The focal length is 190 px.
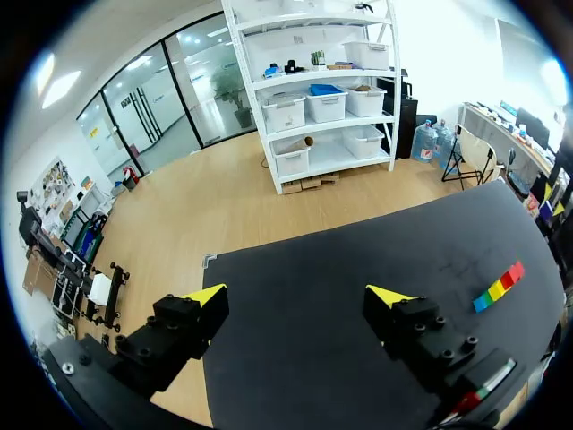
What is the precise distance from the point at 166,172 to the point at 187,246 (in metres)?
1.802

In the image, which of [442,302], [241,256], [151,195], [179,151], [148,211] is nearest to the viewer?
[442,302]

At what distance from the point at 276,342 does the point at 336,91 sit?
57.89 inches

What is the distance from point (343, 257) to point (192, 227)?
5.122 ft

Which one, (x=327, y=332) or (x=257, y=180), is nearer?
(x=327, y=332)

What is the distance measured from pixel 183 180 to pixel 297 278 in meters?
2.375

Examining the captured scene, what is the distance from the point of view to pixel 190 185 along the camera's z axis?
2011mm

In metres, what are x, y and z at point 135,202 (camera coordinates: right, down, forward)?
(-2.384, -0.254, 2.065)

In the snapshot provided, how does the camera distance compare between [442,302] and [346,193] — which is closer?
[442,302]

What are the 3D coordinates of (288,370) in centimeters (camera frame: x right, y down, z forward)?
(-1.0, 25.8, 24.5)

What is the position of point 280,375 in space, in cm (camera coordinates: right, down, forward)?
(-2.4, 26.8, 23.8)

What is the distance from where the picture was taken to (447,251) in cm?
33.1

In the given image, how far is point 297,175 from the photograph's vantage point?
5.130 feet

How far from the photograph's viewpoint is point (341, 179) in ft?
5.431

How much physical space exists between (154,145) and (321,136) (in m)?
2.813

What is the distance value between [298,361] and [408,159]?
2.145 metres

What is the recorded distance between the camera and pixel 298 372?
241 millimetres

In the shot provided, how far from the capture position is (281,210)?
5.023ft

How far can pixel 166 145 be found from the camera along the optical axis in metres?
2.488

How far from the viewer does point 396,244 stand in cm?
37.5

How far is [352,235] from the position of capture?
1.353 feet

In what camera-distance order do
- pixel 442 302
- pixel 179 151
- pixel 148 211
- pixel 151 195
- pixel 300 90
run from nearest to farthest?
pixel 442 302, pixel 300 90, pixel 148 211, pixel 151 195, pixel 179 151
